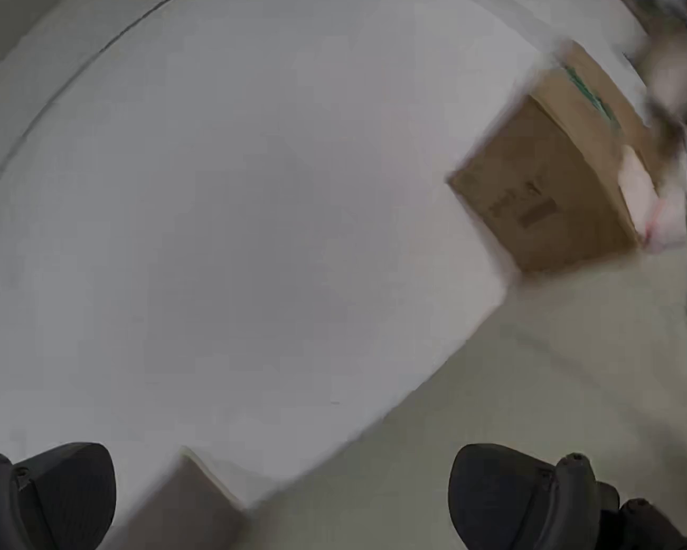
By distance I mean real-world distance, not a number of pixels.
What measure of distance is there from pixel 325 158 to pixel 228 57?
2.542ft

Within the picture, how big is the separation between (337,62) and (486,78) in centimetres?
73.4

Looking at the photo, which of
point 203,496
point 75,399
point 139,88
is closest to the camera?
point 203,496

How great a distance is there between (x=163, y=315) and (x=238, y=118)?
894 millimetres

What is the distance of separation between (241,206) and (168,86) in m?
0.823

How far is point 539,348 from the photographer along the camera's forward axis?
754 millimetres

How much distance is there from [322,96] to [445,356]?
3.858 ft

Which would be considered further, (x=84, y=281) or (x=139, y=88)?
(x=139, y=88)

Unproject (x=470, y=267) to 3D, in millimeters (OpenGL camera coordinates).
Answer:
(516, 40, -1165)

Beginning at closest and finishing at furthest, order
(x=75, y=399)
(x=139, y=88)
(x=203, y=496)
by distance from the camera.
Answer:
1. (x=203, y=496)
2. (x=75, y=399)
3. (x=139, y=88)

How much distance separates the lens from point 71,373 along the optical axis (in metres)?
0.941

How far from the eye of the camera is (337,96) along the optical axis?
3.880 ft

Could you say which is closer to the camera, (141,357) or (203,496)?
(203,496)

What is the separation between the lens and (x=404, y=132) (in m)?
1.190

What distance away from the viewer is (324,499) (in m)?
0.664

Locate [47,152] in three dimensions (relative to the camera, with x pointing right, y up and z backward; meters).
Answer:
(-1.648, 0.805, -1.062)

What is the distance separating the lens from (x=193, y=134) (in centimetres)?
111.6

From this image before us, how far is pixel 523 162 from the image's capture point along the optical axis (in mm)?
791

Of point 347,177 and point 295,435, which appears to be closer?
point 295,435

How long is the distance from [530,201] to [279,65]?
1183 mm

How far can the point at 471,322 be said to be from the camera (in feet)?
3.736

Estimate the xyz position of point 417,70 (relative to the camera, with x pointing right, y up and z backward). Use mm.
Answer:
(394, 965, -1218)

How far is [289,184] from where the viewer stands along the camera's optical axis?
3.695 ft
